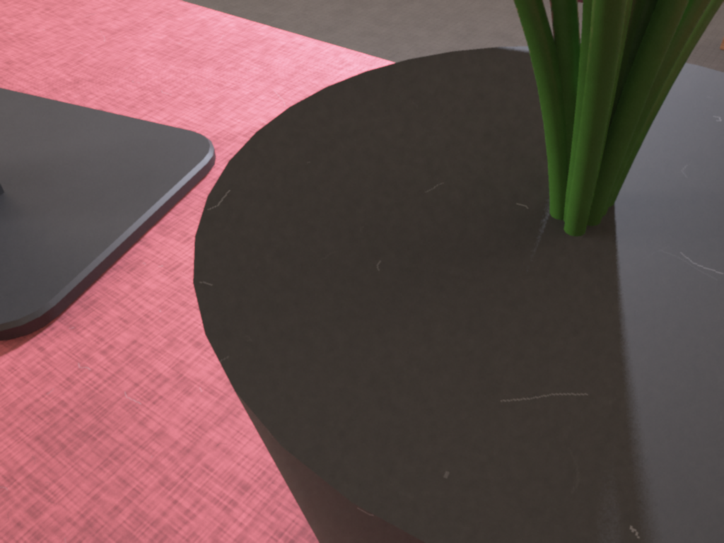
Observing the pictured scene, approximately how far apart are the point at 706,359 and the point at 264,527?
0.166 m

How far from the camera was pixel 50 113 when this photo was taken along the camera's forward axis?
41.9cm

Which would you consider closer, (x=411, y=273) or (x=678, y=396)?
(x=678, y=396)

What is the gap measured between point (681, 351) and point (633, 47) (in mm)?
48

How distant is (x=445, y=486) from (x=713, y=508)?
0.034 metres

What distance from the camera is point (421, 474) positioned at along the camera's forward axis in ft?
0.299

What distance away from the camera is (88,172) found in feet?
1.213

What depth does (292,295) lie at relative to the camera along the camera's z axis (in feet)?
0.384

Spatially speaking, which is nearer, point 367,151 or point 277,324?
point 277,324

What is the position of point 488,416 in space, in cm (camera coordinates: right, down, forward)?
(1.8, 2.1, 9.8)

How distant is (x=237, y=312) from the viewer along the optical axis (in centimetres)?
11.4

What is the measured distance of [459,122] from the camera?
0.158 m

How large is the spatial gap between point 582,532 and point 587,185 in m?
0.057

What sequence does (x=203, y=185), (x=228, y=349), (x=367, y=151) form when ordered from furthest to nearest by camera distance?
(x=203, y=185) → (x=367, y=151) → (x=228, y=349)

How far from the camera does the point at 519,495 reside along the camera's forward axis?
0.290ft

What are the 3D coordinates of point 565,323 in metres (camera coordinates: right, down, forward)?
(0.033, 0.008, 0.110)

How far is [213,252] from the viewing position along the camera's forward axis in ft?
0.413

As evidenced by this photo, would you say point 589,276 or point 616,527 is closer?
point 616,527

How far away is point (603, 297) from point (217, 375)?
193 mm

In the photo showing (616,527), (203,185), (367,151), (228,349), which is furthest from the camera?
(203,185)

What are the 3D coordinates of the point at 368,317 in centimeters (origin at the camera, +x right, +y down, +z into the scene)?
(0.1, 0.8, 11.3)

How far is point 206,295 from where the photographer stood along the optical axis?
0.118 m

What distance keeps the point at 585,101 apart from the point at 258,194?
0.221 feet
